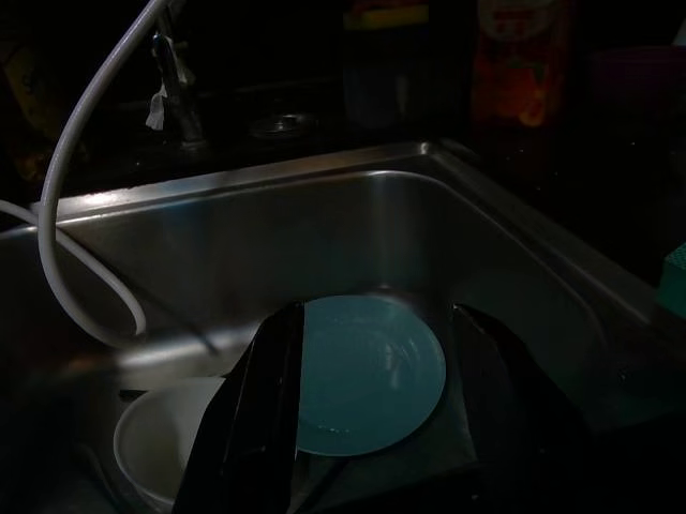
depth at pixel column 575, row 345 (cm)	27
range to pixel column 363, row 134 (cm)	49
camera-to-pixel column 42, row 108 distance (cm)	42
